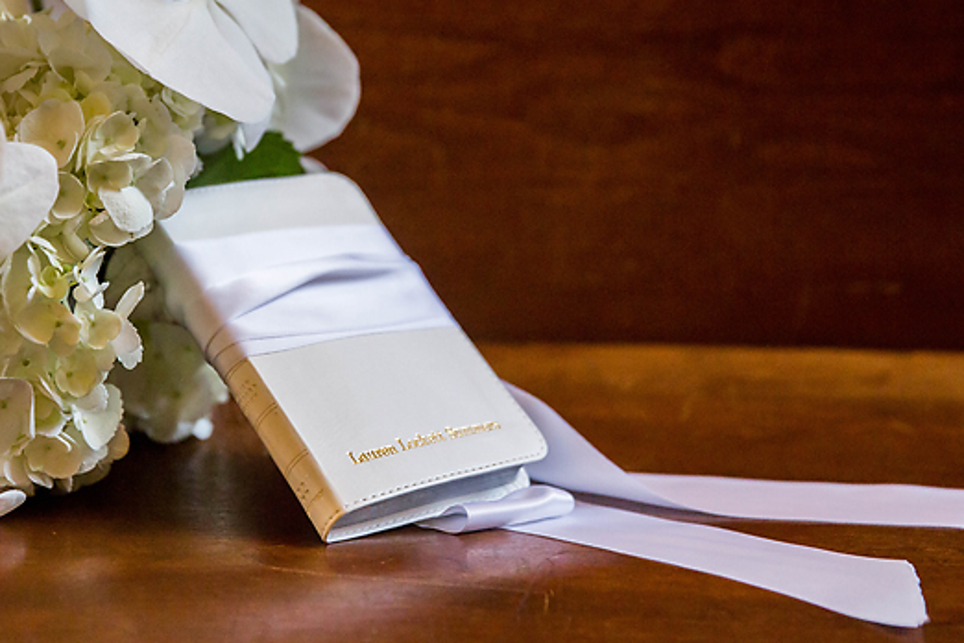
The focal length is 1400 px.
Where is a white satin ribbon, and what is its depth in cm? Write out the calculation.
Pixel: (397, 300)
Endpoints: (176, 248), (922, 603)
Apparent span = √((922 - 176)² + (603 - 248)²) = 826 px
Physical span ≈ 28.8 cm
Depth = focal length · physical span / apparent span = 1400 · 28.8 / 826 = 48.8 cm
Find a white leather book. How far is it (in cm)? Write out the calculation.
Pixel: (340, 355)
Endpoints: (192, 193), (473, 499)
Apparent span = √((473 - 192)² + (499 - 193)²) = 415 px
Physical span ≈ 14.2 cm
Depth = focal length · physical span / apparent span = 1400 · 14.2 / 415 = 47.9 cm
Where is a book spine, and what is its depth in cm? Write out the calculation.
Pixel: (246, 387)
Endpoints: (150, 235), (331, 523)
Apparent span = √((331 - 150)² + (523 - 235)²) = 340 px
Physical span ≈ 11.2 cm
Depth = focal length · physical span / apparent span = 1400 · 11.2 / 340 = 46.1 cm
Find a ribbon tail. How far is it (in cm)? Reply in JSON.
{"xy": [748, 492], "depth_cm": 52.0}
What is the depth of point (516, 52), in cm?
70.5
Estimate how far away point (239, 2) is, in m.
0.51
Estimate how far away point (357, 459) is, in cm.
44.4
